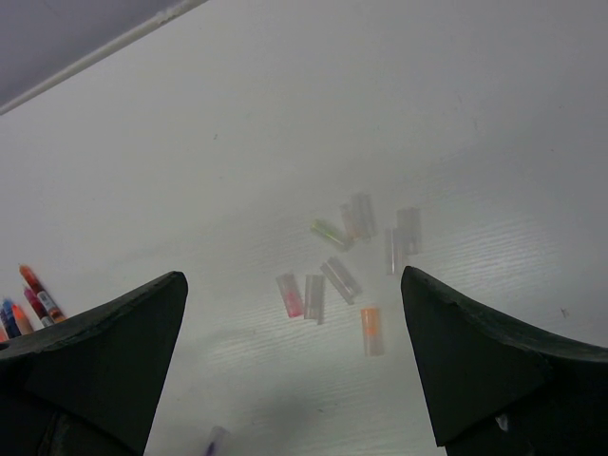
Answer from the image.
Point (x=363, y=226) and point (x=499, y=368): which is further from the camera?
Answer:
point (x=363, y=226)
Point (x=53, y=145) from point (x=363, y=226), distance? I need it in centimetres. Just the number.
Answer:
45.5
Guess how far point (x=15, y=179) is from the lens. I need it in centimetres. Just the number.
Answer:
53.0
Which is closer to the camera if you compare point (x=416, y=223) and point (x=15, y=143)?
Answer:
point (x=416, y=223)
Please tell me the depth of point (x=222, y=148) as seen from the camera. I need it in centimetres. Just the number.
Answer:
41.4
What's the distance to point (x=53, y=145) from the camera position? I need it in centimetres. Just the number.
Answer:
51.7
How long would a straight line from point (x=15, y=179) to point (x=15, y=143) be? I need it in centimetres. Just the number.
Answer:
5.9
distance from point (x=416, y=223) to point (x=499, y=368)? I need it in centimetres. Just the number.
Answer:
25.8
